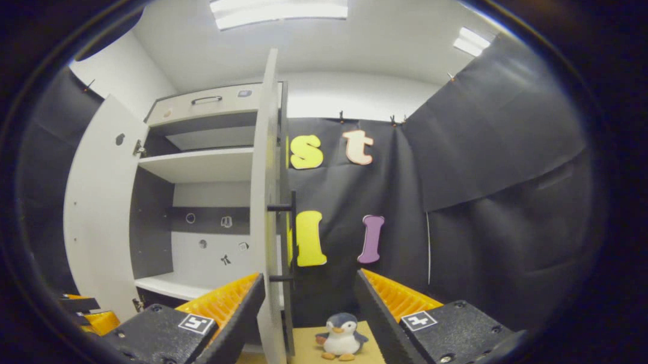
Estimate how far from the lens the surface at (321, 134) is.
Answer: approx. 1149 mm
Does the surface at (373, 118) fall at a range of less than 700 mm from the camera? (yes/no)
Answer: no
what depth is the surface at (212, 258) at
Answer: approx. 604 mm
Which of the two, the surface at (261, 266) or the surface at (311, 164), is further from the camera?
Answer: the surface at (311, 164)
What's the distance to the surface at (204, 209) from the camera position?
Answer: approx. 653 mm
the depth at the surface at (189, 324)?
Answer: approx. 48 mm
